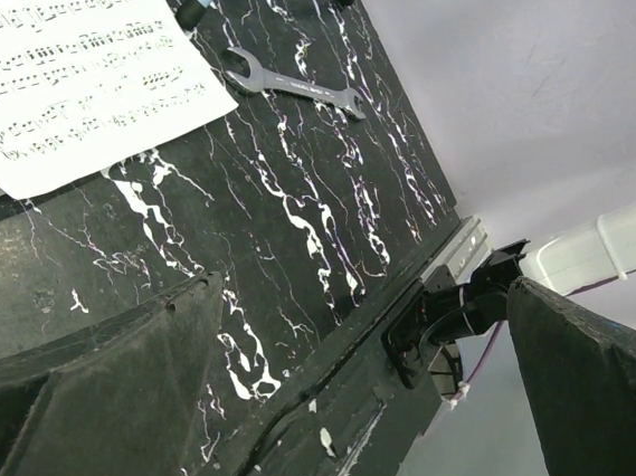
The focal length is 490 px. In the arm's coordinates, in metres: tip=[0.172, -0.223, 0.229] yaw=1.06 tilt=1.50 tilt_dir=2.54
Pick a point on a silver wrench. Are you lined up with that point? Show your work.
Silver wrench: pixel (262, 78)
Where the gripper would land if lowered straight down: (53, 392)
Gap right in the picture ~ 0.083 m
Gap up in the picture ~ 0.319 m
Picture right, in the arm's axes = (cos(yaw), sin(yaw)) = (cos(1.06), sin(1.06)) = (0.489, 0.872)
Picture up, in the arm's axes = (-sin(yaw), cos(yaw)) = (-0.872, 0.489)
Move = gap right * picture right + gap up * picture up = 0.083 * (0.489, 0.872) + 0.319 * (-0.872, 0.489) = (-0.238, 0.228) m
New position = tip + move = (0.172, -0.223) + (-0.238, 0.228) = (-0.066, 0.005) m
Length of the move = sqrt((-0.238)**2 + 0.228**2) = 0.330 m
Lined up (within 0.02 m)? 0.330 >= 0.02, so no
